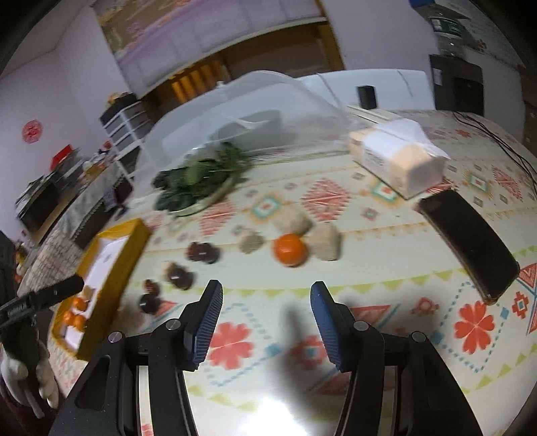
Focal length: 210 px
<question>Which half of the photo could you skip when looking for the dark fruit located at (150,303), right or left?</question>
<answer>Right.</answer>
<question>To centre the dark fruit located at (150,303) in a zoomed-in view, which direction should the view window pan, left or right?</question>
<answer>Left.</answer>
